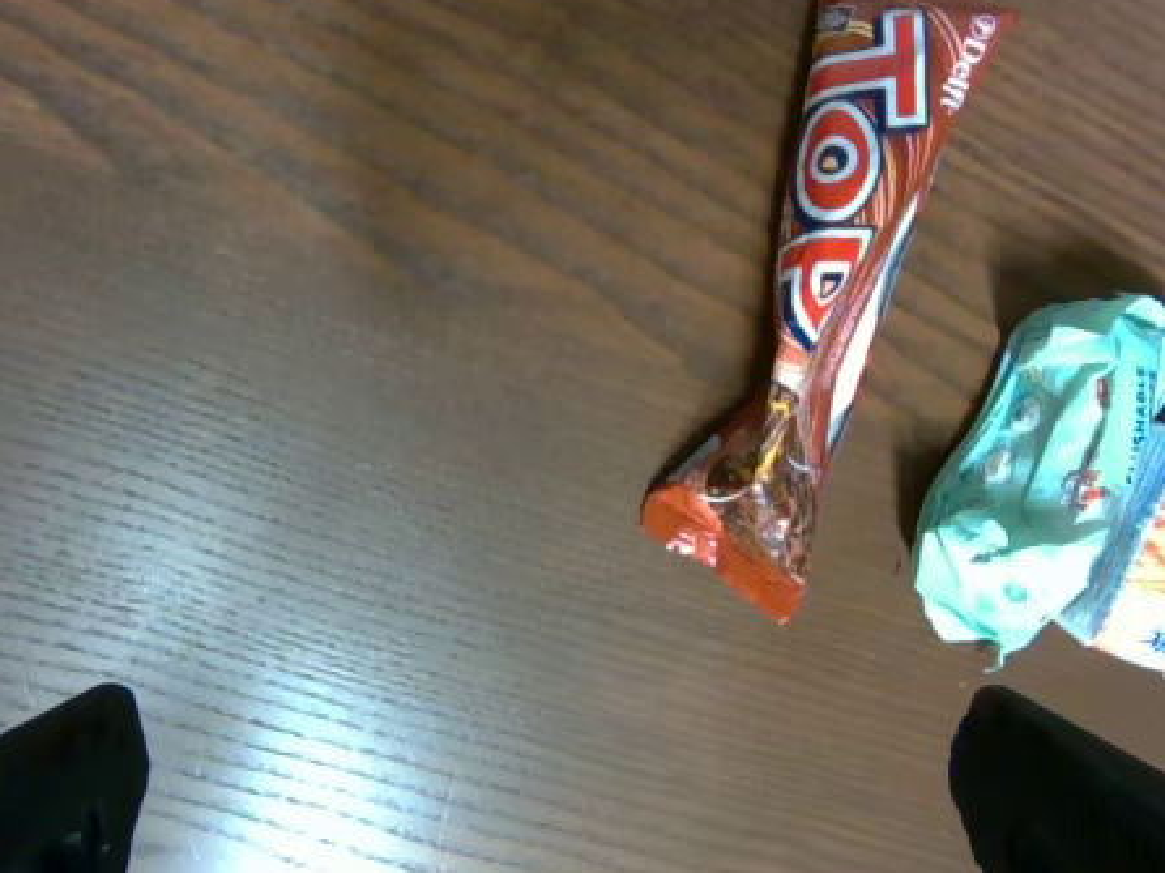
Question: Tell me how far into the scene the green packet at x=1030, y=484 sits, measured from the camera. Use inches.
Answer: About 9.5 in

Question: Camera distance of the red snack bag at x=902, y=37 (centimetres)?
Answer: About 21.0 cm

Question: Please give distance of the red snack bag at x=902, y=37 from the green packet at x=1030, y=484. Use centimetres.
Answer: About 12.8 cm

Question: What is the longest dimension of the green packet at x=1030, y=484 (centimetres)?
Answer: About 10.8 cm

